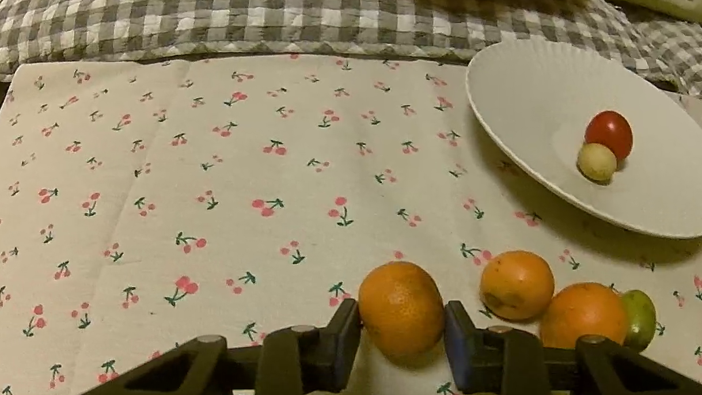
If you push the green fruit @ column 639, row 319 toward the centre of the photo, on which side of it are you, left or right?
right
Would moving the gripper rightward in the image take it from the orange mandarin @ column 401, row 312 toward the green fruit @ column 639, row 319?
yes
